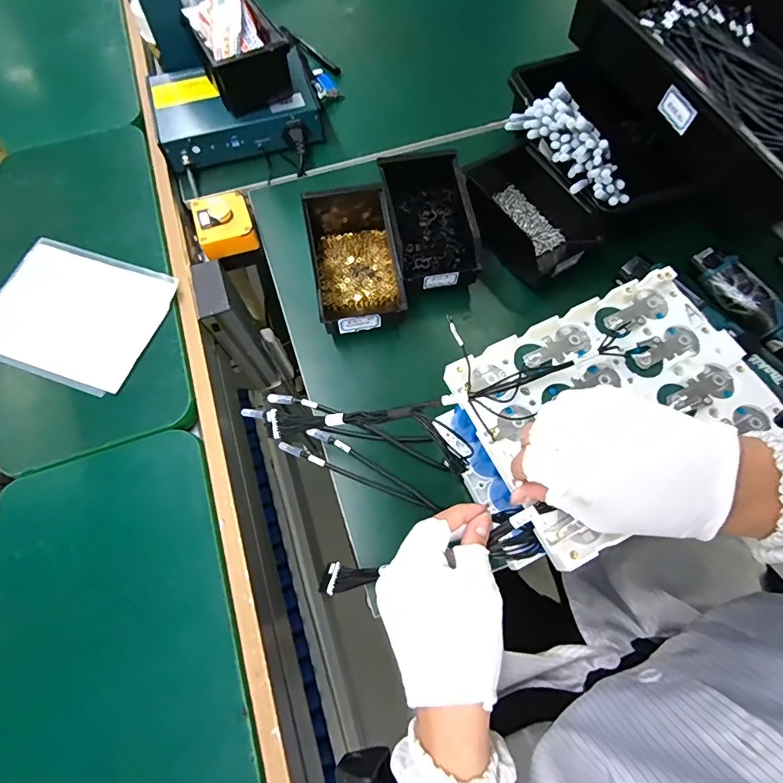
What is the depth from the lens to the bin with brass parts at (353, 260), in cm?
54.2
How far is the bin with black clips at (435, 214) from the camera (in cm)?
55.0
